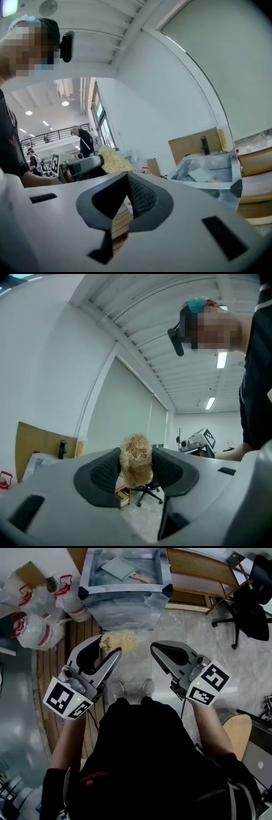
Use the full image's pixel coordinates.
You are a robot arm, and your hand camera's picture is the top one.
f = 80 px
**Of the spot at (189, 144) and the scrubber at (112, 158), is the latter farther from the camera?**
No

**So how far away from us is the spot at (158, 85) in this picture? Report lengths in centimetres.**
94.1 centimetres

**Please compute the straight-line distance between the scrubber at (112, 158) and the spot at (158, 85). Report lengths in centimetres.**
110.9 centimetres

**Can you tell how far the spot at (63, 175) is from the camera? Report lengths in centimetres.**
14.6 centimetres

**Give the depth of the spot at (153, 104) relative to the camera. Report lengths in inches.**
42.6 inches

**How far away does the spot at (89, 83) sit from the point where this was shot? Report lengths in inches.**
142.4 inches

